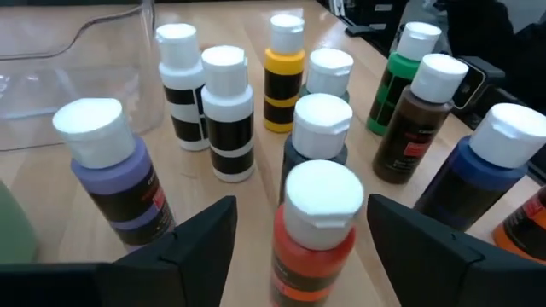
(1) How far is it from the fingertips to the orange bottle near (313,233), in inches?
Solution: 0.7 in
